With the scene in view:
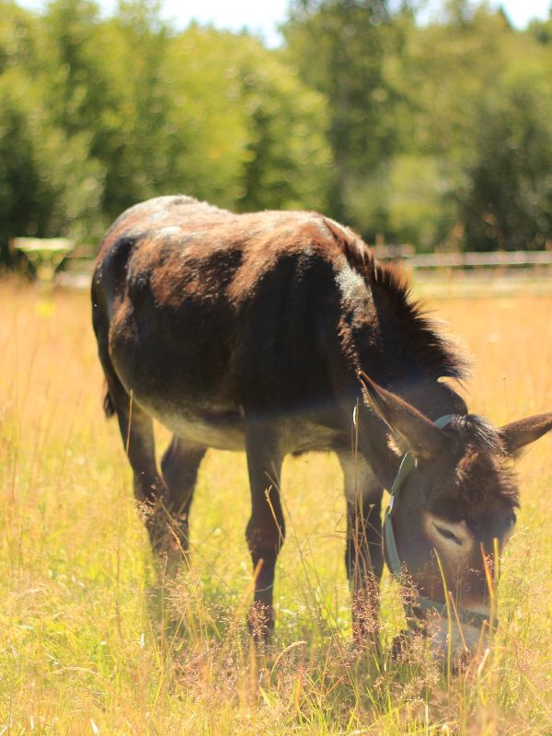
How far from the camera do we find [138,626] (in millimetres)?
3332

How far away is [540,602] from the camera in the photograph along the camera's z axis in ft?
9.46

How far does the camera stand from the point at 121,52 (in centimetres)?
2455

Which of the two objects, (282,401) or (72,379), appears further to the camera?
(72,379)

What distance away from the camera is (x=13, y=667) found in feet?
9.82

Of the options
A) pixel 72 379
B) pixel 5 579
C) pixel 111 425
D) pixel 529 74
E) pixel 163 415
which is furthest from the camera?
pixel 529 74

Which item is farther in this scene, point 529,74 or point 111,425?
point 529,74

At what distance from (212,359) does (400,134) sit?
130ft

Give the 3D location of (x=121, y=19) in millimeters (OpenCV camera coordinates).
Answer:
(-4651, -10511, 26141)

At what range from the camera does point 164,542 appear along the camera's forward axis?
4129 millimetres

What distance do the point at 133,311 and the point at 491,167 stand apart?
112ft

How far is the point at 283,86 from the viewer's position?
36594 mm

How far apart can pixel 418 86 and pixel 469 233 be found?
11736mm

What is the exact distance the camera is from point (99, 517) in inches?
161

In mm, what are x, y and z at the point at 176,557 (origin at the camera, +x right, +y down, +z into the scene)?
(-467, 885, 4055)

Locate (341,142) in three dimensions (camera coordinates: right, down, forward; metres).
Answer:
(3.04, -10.45, 40.06)

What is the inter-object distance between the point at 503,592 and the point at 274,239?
1730 millimetres

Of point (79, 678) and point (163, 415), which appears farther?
point (163, 415)

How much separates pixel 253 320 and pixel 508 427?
1.20 meters

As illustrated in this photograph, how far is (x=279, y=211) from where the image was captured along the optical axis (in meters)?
4.29

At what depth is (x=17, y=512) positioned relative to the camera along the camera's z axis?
3771 mm

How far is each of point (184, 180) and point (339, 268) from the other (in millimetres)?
23151

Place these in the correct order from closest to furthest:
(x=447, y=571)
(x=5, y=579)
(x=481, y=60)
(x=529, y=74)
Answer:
1. (x=447, y=571)
2. (x=5, y=579)
3. (x=529, y=74)
4. (x=481, y=60)
